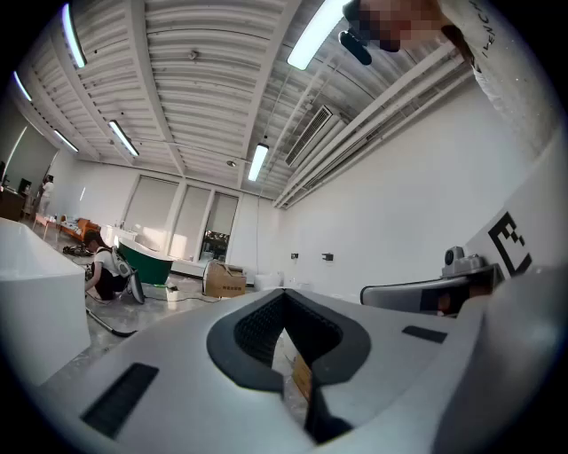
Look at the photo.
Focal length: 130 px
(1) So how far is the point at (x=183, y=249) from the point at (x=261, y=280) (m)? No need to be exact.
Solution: 2.3 m.
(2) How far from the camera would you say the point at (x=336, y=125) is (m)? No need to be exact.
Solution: 1.5 m.
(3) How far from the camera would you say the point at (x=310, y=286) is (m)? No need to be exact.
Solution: 2.1 m.
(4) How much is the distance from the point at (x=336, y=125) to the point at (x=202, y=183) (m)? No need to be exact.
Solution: 3.8 m.
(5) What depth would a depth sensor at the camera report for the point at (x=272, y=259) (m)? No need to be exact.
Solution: 3.9 m.
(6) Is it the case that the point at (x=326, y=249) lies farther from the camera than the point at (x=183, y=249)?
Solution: No.
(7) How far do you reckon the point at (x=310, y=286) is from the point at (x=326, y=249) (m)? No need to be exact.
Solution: 0.7 m.
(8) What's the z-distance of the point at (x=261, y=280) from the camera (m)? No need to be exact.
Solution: 3.1 m.
